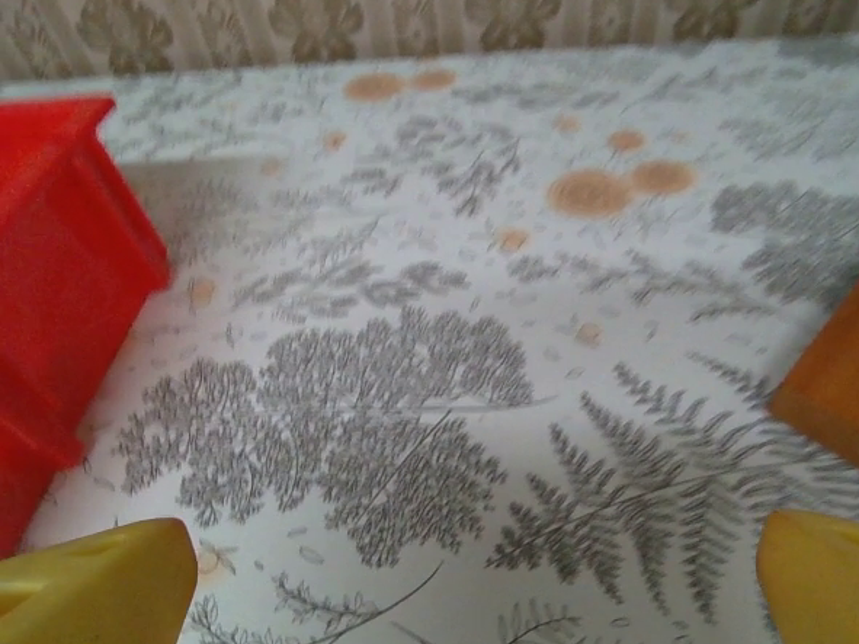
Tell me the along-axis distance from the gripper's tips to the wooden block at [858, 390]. Around 8.9 cm to go.
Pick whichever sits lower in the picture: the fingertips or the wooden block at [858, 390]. In the picture, the fingertips appear lower than the wooden block at [858, 390].
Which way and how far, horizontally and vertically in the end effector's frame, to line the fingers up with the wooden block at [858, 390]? You'd move 12.8 cm right and 2.5 cm down.
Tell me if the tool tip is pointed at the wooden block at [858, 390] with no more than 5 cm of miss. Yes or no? no
